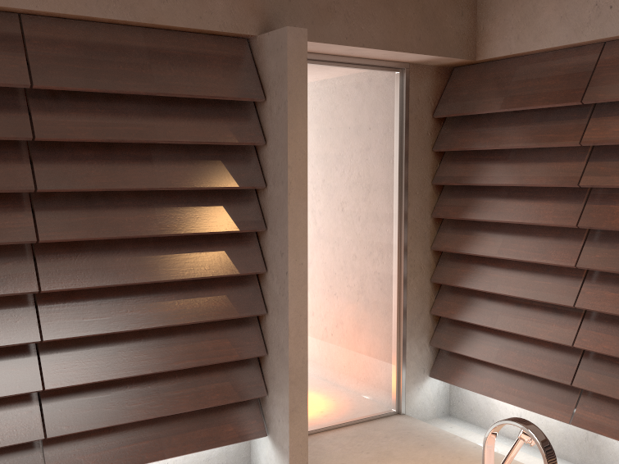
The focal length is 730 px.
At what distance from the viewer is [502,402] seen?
405cm

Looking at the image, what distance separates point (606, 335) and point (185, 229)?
6.43ft

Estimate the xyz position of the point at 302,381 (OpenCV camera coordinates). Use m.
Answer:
(-0.03, 0.66, 3.18)

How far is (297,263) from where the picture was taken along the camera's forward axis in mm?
3128

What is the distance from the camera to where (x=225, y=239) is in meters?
3.21

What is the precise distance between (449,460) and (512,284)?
3.10 feet

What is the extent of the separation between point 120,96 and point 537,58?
210cm

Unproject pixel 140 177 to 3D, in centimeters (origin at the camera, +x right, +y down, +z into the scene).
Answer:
(-68, -22, 292)

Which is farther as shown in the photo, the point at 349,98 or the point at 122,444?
the point at 349,98

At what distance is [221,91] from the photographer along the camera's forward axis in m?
3.08

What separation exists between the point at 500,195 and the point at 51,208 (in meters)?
2.28

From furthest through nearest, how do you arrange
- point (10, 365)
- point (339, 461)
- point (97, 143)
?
point (339, 461) → point (97, 143) → point (10, 365)

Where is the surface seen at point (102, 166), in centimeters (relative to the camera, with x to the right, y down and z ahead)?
(-81, -26, 286)

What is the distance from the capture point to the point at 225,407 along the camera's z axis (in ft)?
10.7

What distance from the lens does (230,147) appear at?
3.22 m

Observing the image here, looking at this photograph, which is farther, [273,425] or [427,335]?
[427,335]

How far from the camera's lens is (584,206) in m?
3.42

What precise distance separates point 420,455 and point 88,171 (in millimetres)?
2092

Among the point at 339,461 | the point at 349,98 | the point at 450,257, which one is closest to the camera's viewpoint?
the point at 339,461

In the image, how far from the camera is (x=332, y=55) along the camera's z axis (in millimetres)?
3765

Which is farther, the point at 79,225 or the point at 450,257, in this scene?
the point at 450,257

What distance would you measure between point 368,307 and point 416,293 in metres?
0.34

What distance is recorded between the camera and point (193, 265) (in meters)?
3.07
